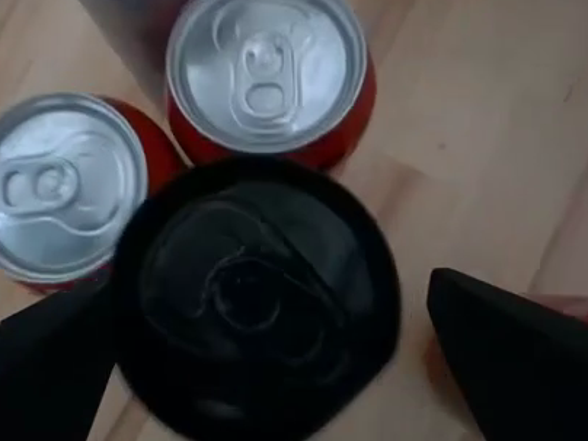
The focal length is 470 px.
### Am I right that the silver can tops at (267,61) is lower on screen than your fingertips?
no

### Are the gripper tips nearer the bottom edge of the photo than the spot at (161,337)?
no

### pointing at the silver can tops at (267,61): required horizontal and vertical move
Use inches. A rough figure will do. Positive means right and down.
[0, -2]

